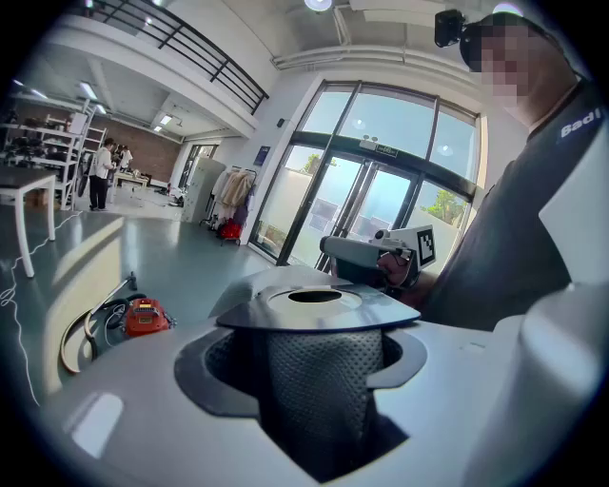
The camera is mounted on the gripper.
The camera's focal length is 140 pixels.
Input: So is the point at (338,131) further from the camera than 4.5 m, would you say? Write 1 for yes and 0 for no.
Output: 0
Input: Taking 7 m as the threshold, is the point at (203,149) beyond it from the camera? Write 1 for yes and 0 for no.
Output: 0
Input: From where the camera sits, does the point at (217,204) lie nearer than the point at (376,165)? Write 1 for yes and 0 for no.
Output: 0
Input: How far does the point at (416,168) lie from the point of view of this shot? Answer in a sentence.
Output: Relative to the camera, the point at (416,168) sits at a depth of 1.71 m.
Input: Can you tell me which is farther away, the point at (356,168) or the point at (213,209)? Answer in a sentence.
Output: Measured from the camera, the farther of the point at (356,168) and the point at (213,209) is the point at (213,209).
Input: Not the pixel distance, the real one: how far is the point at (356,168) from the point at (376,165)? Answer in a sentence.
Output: The real-world distance between the point at (356,168) and the point at (376,165) is approximately 0.33 m.
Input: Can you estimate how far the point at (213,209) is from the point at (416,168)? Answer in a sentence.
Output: A straight line from the point at (416,168) to the point at (213,209) would be 3.97 m long.
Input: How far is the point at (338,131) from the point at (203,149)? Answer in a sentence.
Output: The segment joining the point at (338,131) and the point at (203,149) has a length of 5.33 m.
